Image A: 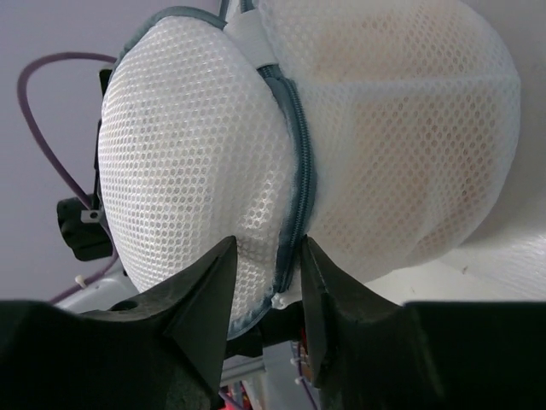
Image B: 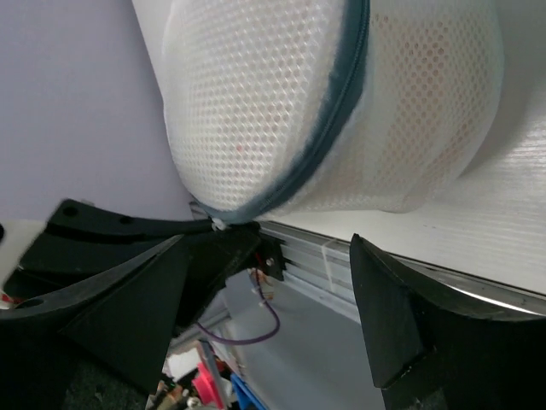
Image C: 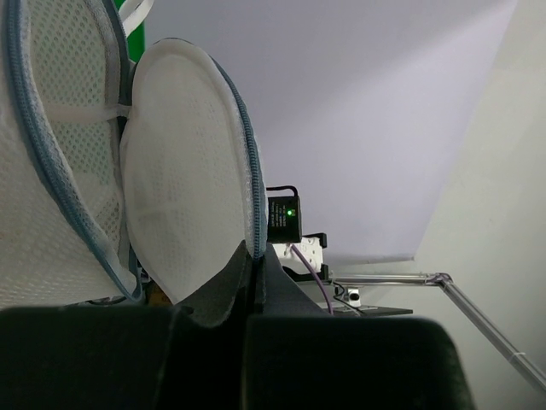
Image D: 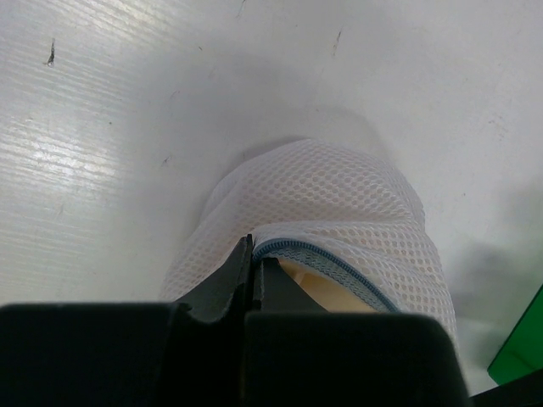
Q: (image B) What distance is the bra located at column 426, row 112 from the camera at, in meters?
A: Its depth is about 0.139 metres.
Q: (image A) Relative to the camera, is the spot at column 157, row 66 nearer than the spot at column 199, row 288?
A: nope
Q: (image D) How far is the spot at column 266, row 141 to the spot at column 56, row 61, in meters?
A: 0.127 metres
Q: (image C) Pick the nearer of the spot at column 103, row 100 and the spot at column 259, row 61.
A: The spot at column 103, row 100.
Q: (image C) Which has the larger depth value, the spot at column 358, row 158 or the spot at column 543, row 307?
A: The spot at column 543, row 307.
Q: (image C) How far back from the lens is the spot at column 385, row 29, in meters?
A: 0.747 metres or so.
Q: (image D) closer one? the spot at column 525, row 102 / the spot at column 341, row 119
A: The spot at column 341, row 119 is nearer the lens.
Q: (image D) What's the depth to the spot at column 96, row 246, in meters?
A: It's about 0.217 metres away.
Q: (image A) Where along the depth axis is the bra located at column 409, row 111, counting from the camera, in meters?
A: That's 0.132 metres.
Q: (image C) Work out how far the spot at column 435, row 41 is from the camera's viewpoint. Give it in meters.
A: Estimated at 0.785 metres.
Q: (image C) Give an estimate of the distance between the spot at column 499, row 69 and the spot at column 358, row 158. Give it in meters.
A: Just about 0.435 metres.
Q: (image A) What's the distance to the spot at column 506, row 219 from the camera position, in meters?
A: It's roughly 0.184 metres from the lens.
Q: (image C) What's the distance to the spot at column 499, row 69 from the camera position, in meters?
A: About 0.874 metres.
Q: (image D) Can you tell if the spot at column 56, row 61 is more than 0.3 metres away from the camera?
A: nope
